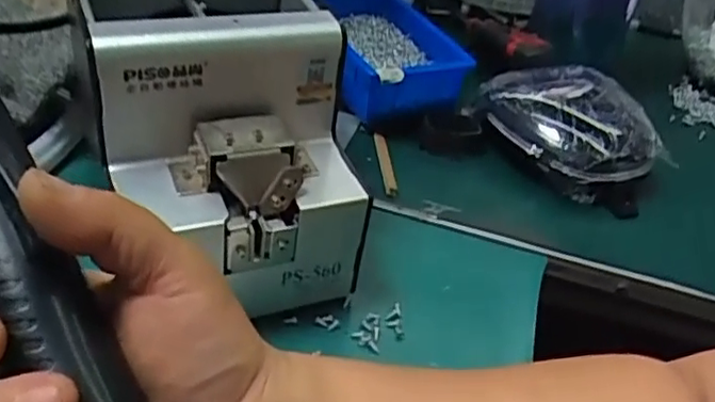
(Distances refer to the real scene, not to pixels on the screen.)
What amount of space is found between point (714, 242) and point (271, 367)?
41.4cm

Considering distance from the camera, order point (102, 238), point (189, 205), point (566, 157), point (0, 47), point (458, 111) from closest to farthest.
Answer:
1. point (102, 238)
2. point (189, 205)
3. point (0, 47)
4. point (566, 157)
5. point (458, 111)

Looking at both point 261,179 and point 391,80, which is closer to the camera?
point 261,179

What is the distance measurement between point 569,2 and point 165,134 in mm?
455

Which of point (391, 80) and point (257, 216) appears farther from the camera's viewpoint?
point (391, 80)

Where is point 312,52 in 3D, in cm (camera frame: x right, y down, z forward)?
(-2.3, -7.6, 34.7)

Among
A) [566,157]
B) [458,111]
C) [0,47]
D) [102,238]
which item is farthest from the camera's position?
[458,111]

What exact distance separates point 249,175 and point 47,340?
5.89 inches

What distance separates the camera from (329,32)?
349 mm

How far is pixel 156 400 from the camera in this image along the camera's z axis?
0.216 metres

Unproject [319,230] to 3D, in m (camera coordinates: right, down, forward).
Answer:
(-0.020, 0.015, 0.348)

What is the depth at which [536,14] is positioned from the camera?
25.15 inches

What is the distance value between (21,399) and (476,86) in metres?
0.431

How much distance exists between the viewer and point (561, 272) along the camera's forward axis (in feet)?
1.515

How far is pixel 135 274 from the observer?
0.211 meters

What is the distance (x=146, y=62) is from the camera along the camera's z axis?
0.315 metres

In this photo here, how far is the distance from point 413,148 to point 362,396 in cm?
30.6

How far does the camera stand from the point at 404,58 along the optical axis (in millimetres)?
588

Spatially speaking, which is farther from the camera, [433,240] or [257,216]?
[433,240]

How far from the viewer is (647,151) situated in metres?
0.500

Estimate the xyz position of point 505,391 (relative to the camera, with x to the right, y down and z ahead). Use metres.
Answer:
(0.060, 0.077, 0.276)

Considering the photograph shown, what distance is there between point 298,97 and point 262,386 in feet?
0.587

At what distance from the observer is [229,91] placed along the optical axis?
13.30 inches
